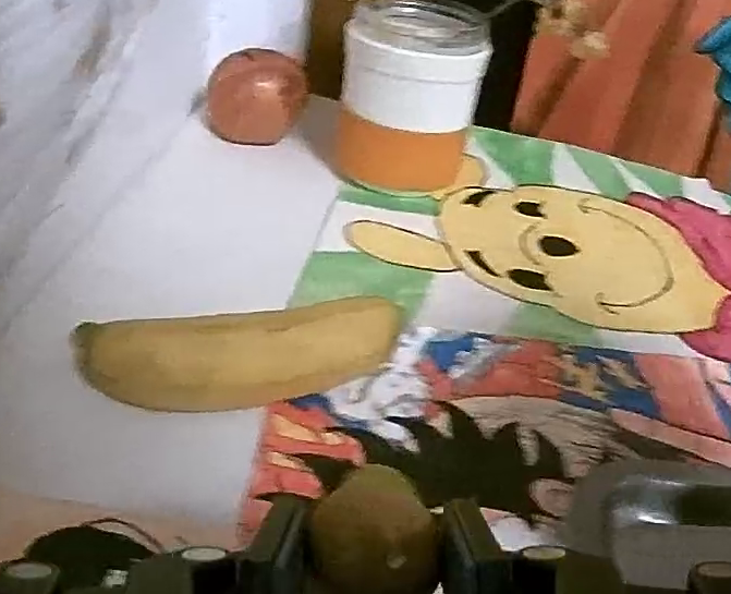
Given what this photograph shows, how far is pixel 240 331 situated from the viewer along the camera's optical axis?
12.07 inches

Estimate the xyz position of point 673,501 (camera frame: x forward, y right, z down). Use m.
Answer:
(0.291, 0.120, 0.079)

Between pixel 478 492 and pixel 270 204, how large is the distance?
229 millimetres

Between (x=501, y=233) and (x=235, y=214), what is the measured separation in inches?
6.09

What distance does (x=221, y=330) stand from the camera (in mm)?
306

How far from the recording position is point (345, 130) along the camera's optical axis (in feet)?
1.591

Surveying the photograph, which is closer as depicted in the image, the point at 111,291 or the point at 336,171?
the point at 111,291

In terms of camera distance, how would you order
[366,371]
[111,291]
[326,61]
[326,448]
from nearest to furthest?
1. [326,448]
2. [366,371]
3. [111,291]
4. [326,61]

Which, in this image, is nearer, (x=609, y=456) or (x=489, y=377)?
(x=609, y=456)

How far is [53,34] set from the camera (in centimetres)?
26.8

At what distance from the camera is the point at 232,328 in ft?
1.007

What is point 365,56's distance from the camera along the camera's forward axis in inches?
17.68

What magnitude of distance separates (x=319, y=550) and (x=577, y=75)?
0.711 m

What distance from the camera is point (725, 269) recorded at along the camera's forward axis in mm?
473

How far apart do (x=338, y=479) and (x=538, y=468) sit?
0.268 feet

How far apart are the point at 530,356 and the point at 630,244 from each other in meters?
0.161

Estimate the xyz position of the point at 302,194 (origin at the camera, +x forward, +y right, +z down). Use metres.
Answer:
(0.477, -0.038, -0.061)

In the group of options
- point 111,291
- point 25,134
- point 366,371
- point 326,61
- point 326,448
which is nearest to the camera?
point 25,134

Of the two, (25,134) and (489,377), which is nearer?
(25,134)

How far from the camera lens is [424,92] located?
0.449 m

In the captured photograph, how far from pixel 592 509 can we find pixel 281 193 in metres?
0.273

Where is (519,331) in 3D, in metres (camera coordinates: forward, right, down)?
(0.382, 0.074, 0.017)

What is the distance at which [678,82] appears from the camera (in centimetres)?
73.9
